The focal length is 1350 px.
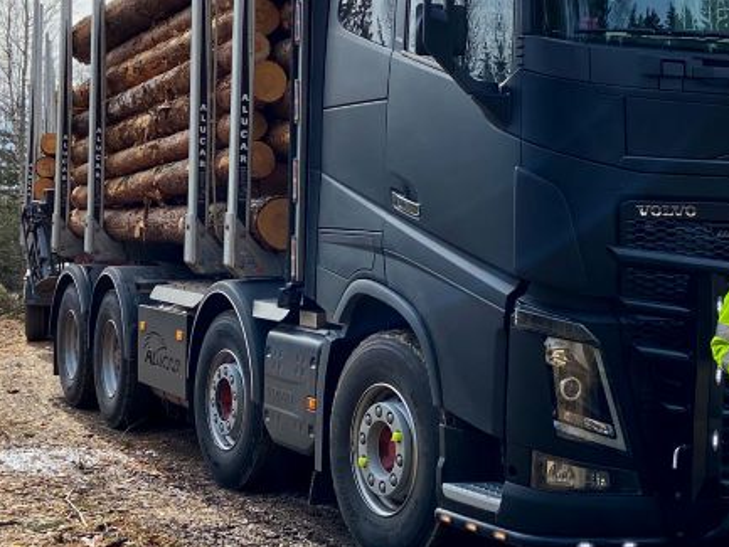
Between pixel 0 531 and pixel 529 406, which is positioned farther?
pixel 0 531

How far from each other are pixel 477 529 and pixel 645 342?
1.09 m

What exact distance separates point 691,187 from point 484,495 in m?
1.58

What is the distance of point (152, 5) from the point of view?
35.0 ft

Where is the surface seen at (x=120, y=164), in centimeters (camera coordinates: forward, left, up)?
(1159, 206, 93)

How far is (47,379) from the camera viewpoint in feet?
49.3

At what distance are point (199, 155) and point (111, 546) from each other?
2719 mm

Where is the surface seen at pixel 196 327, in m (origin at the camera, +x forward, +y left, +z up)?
(8.99, 1.10, -0.35)

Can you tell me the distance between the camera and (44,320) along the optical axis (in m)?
15.8

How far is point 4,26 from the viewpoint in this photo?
33601 millimetres

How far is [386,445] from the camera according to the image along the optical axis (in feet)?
22.0

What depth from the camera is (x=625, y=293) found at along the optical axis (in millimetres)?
5439

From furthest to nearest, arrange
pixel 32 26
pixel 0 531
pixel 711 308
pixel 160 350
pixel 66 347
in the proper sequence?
pixel 32 26 > pixel 66 347 > pixel 160 350 > pixel 0 531 > pixel 711 308

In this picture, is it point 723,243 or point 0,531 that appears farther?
point 0,531

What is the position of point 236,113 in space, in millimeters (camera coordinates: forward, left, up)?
(8070, 755, 952)

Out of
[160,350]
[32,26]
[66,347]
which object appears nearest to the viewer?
[160,350]

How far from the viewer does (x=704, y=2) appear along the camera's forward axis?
5.69 meters

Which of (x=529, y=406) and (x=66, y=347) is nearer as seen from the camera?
(x=529, y=406)

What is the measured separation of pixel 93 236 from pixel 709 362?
7674 mm

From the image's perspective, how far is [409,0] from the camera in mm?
6406

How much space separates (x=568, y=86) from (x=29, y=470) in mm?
5666

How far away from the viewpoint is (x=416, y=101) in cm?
630

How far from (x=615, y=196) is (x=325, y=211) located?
7.15 ft
